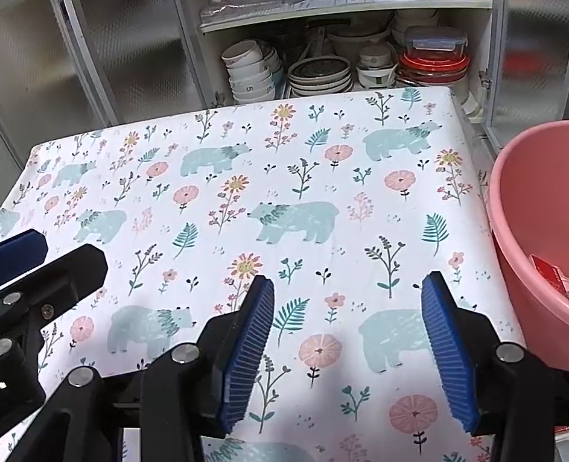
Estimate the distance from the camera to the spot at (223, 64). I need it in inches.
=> 41.1
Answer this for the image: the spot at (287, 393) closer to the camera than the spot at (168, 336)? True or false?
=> True
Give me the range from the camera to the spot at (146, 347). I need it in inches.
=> 8.7
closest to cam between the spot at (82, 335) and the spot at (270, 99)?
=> spot at (82, 335)
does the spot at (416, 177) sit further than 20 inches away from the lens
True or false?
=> False
